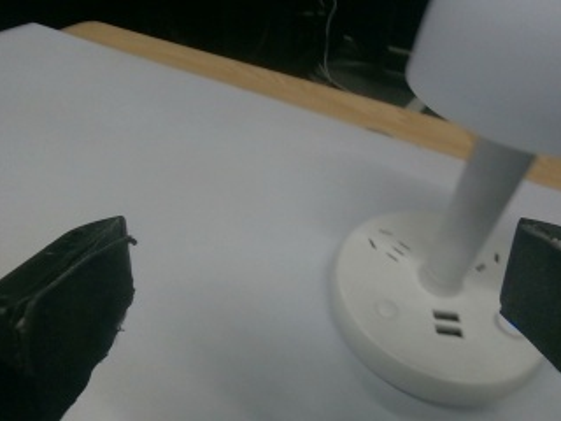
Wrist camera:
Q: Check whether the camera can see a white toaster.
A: no
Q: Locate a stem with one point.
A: 472,218
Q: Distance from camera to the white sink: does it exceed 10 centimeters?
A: not found
